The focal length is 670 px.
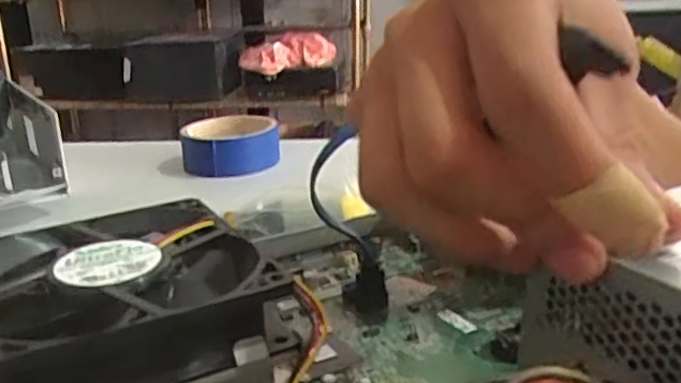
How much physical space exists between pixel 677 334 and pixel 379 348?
0.140 m

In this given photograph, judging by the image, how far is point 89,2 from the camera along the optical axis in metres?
2.575

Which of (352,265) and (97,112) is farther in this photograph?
(97,112)

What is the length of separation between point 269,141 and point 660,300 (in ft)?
1.420

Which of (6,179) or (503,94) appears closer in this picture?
(503,94)

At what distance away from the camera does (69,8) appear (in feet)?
8.499

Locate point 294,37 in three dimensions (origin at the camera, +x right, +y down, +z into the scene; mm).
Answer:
(-166, -538, 2353)

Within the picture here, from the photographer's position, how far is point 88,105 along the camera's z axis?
7.908 feet

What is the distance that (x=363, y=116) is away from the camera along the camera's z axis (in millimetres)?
206

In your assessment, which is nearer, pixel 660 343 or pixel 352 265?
pixel 660 343

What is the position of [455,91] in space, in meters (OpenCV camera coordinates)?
(0.028, -0.025, 0.172)

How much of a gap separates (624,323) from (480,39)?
81 millimetres

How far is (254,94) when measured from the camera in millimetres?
2310

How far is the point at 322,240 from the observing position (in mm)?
368

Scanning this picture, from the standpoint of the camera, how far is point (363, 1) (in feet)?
8.170

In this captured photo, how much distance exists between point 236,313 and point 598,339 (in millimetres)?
98

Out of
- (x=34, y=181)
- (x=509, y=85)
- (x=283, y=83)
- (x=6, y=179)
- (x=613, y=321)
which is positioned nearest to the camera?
(x=509, y=85)

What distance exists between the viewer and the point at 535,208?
17.2cm

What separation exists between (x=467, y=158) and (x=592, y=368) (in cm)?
7.4

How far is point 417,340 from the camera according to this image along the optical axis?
293mm

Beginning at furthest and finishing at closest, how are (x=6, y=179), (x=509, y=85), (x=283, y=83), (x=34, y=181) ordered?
(x=283, y=83) → (x=34, y=181) → (x=6, y=179) → (x=509, y=85)

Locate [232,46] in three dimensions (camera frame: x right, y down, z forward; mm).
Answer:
(-376, -499, 2296)

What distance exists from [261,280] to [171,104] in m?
2.405
